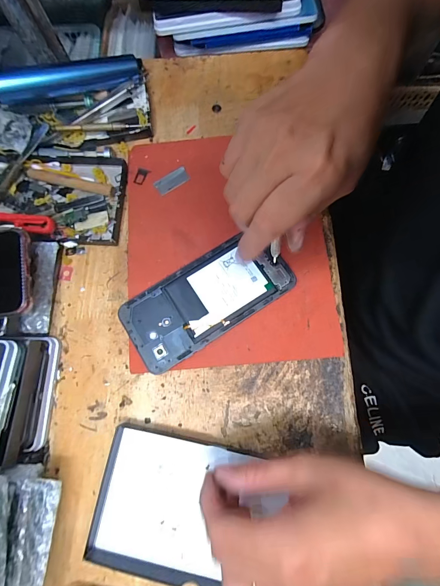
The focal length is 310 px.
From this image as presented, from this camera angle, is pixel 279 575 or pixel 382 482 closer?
pixel 279 575

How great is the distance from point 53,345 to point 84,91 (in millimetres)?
281

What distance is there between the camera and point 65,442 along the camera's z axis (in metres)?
0.28

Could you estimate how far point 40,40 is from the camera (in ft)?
1.08

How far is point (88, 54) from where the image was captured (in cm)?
49.6

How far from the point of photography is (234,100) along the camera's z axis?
36.5cm

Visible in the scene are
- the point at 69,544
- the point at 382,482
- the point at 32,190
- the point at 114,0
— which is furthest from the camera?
the point at 114,0

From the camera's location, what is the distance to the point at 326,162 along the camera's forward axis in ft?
0.57

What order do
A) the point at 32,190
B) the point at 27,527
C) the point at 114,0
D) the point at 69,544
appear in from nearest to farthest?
the point at 27,527, the point at 69,544, the point at 32,190, the point at 114,0

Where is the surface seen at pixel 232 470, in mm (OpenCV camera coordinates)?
(9, 128, 226)

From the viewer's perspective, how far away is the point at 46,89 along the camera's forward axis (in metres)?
0.32

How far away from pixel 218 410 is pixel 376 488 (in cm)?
13.9

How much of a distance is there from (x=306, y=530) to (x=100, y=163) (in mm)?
371

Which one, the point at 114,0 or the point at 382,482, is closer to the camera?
the point at 382,482

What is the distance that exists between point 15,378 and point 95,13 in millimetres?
616

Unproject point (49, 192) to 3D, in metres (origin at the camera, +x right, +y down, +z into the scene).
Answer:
(-0.189, -0.112, 0.343)

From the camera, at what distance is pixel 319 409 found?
11.15 inches

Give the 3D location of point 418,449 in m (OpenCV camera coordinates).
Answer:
(0.245, 0.194, 0.383)

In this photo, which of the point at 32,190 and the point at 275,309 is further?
the point at 32,190

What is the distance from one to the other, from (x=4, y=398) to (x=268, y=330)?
22.7cm

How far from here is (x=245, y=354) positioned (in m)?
0.29

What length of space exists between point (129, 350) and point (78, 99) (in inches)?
11.54

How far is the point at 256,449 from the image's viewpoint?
278mm
